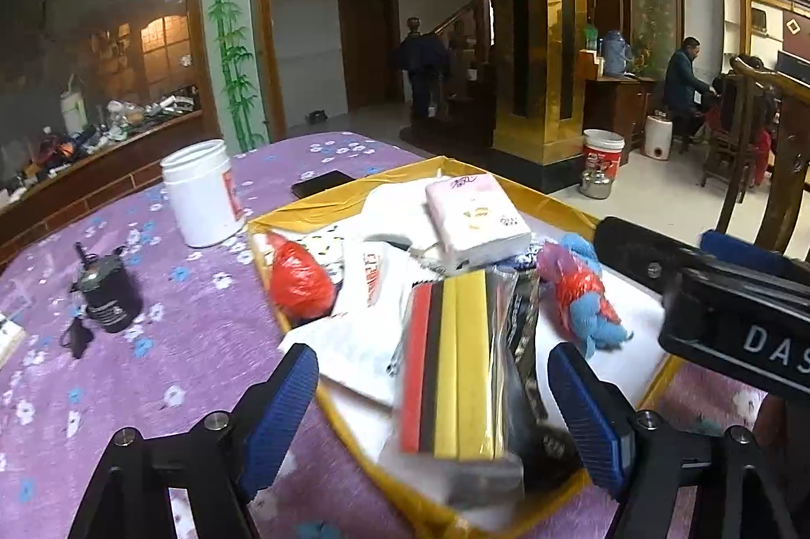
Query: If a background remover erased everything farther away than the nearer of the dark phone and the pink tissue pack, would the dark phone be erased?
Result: yes
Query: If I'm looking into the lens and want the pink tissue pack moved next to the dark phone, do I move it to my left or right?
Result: right
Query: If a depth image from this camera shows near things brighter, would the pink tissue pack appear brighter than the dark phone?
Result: yes
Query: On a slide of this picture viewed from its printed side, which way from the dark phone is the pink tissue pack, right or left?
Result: right
